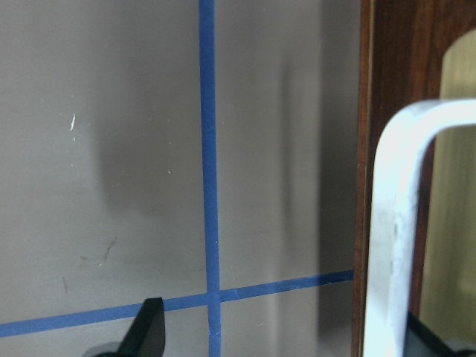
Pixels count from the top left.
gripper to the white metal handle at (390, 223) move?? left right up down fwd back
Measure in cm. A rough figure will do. 4 cm right / 5 cm up / 3 cm back.
